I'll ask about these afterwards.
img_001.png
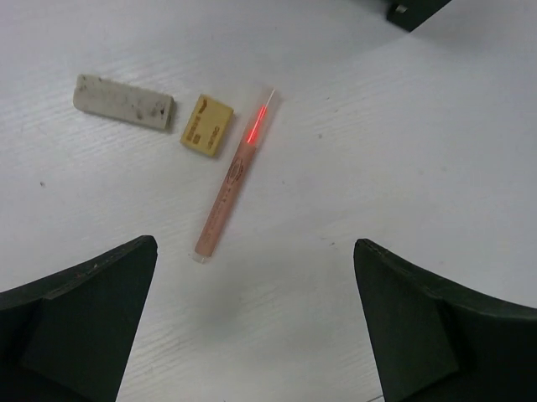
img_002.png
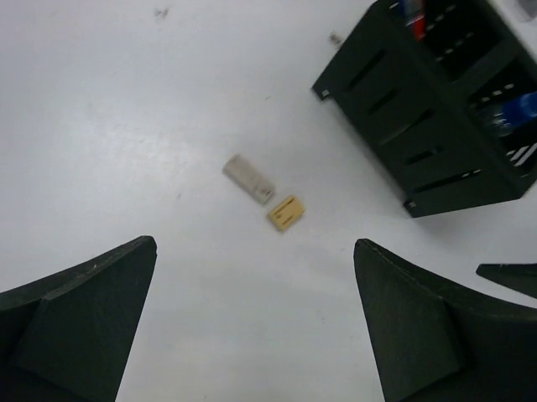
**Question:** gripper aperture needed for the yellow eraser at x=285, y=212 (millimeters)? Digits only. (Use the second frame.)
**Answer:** 24

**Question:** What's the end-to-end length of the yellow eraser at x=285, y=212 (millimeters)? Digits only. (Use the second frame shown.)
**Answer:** 38

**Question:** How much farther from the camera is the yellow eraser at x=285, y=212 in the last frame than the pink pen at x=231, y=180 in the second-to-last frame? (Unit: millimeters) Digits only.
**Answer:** 128

